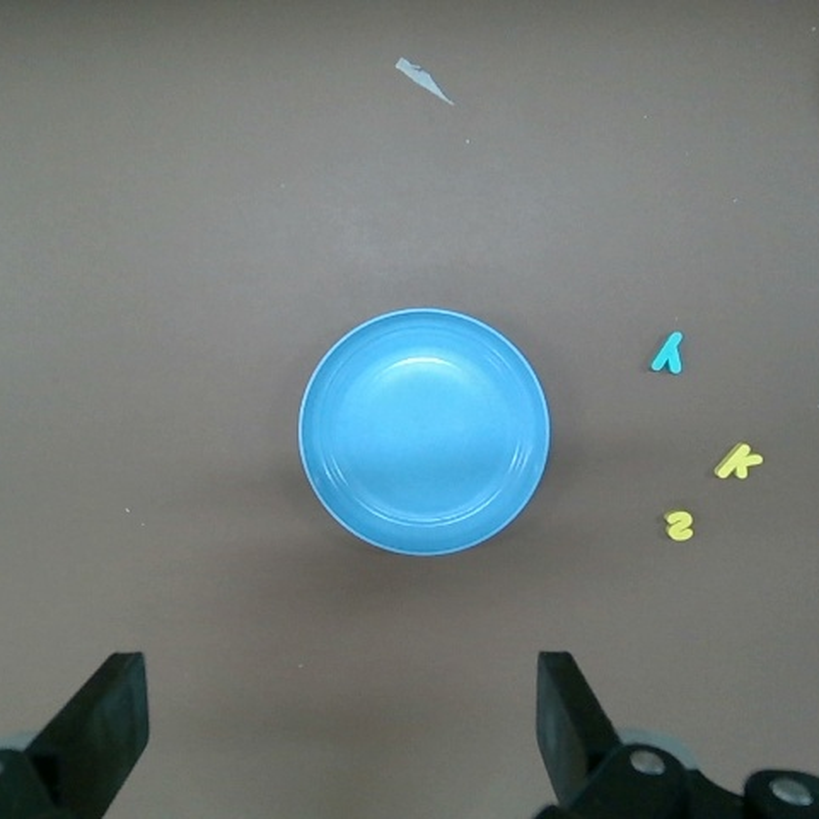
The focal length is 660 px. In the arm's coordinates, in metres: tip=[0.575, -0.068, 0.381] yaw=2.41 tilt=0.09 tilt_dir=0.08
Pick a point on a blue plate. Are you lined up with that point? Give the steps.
Blue plate: pixel (424, 434)
Spot straight below the gripper: (403, 420)
Error right in the image ~ 0.016 m
Error up in the image ~ -0.011 m
Image right, in the arm's axes = (cos(yaw), sin(yaw)) = (cos(2.41), sin(2.41)) = (-0.744, 0.668)
Image up, in the arm's axes = (-sin(yaw), cos(yaw)) = (-0.668, -0.744)
Move = error right * image right + error up * image up = 0.016 * (-0.744, 0.668) + (-0.011) * (-0.668, -0.744) = (-0.005, 0.019) m
Goal = tip + move = (0.575, -0.068) + (-0.005, 0.019) = (0.570, -0.049) m
Distance to move = sqrt((-0.005)**2 + 0.019**2) = 0.01965 m
Lined up (within 0.02 m)? 0.01965 < 0.02, so yes
